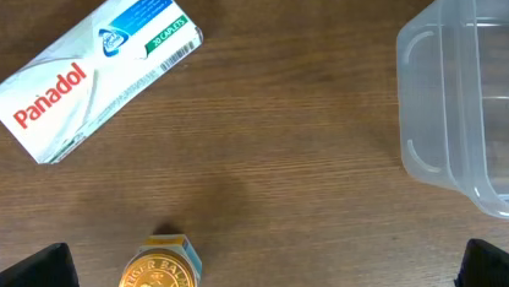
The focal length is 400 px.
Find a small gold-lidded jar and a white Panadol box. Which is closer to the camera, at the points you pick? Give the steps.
Small gold-lidded jar: pixel (160, 280), depth: about 20.4 cm
White Panadol box: pixel (59, 97), depth: about 22.6 cm
Comparison: 20.4 < 22.6
Answer: small gold-lidded jar
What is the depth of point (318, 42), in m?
0.278
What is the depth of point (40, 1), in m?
0.258
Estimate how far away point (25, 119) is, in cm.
22.4
